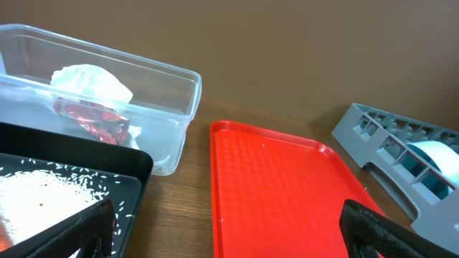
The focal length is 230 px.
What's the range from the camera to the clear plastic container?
Roughly 446mm.
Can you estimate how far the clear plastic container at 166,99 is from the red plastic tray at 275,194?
Roughly 264mm in a straight line.
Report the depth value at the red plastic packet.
That's 287mm.
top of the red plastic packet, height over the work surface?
It reaches 90mm.
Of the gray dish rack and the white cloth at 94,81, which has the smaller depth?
I'd say the white cloth.
